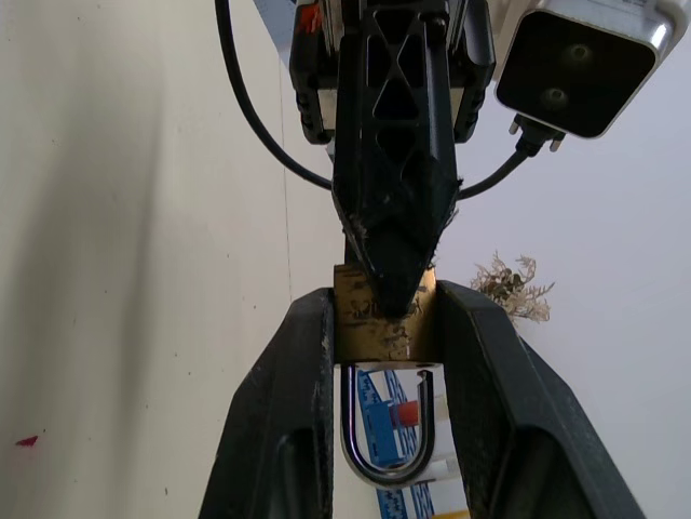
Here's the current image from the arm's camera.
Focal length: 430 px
Point to a brass padlock, then give the depth in metres. It may not be in the frame, in which case answer absent. (x=380, y=323), 0.09 metres
So which is further, the spot at (x=68, y=138) or the spot at (x=370, y=79)? spot at (x=68, y=138)
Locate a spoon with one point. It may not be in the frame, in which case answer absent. absent
Give me the depth of the spot at (x=395, y=188). I need it in metres. Roughly is fine. Just the number. 0.09
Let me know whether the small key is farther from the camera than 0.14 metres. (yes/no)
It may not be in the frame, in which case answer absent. absent
